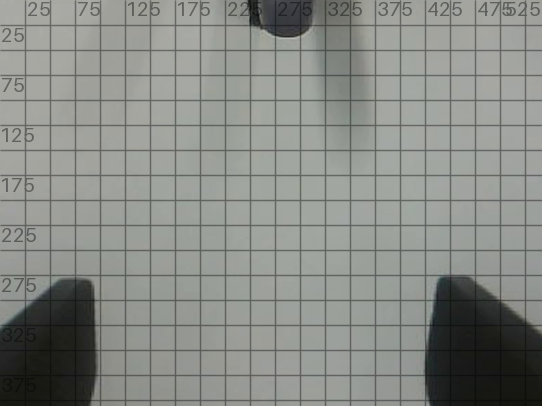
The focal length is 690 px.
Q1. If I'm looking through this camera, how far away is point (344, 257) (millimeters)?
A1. 393 millimetres

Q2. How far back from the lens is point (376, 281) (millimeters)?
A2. 384 millimetres

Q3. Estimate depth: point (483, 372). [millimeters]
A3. 100 millimetres

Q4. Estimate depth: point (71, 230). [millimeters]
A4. 407 millimetres

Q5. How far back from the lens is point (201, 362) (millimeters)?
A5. 361 millimetres

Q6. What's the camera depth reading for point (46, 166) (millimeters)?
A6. 433 millimetres

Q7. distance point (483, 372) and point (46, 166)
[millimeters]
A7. 377 millimetres

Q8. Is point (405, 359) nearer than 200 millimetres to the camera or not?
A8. no

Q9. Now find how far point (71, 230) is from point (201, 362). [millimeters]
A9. 114 millimetres

